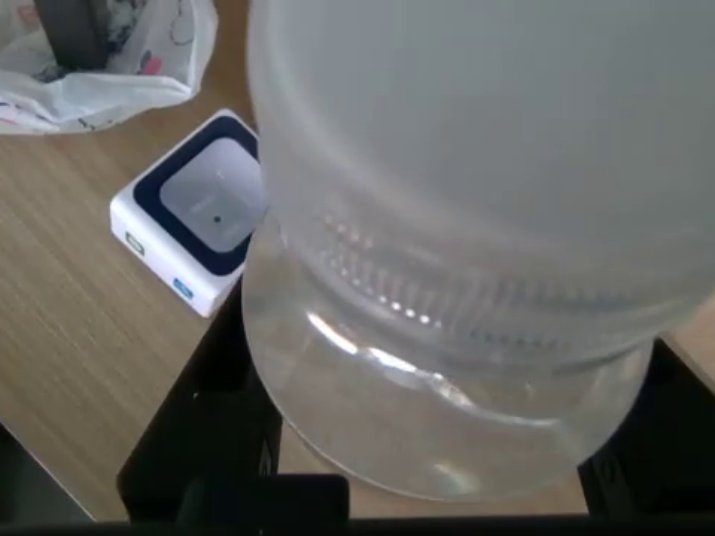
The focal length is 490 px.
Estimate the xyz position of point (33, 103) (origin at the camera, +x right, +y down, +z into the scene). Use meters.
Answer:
(-0.211, -0.107, 0.317)

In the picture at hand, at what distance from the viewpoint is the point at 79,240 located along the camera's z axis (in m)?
0.364

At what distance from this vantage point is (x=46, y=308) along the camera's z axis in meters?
0.344

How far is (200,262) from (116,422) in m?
0.132

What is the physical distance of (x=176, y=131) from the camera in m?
0.407

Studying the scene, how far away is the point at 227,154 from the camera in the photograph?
31.5 centimetres

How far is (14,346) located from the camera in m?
0.328

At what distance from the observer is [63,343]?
1.111 feet

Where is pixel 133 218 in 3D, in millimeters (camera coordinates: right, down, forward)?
(-134, -30, 292)

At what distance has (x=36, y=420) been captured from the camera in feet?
1.032

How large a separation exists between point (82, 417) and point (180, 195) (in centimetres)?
16.3

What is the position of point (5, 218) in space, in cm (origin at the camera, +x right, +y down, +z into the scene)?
(-25.4, -3.6, 35.2)

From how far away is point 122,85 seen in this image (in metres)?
0.337

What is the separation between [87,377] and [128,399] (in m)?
0.032

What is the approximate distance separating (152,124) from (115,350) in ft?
0.610

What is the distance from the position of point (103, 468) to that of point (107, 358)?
0.238 ft

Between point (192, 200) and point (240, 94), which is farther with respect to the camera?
point (240, 94)

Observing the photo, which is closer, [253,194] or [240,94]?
[253,194]

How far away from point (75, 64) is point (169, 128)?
78 millimetres

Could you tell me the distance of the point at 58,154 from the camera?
376mm
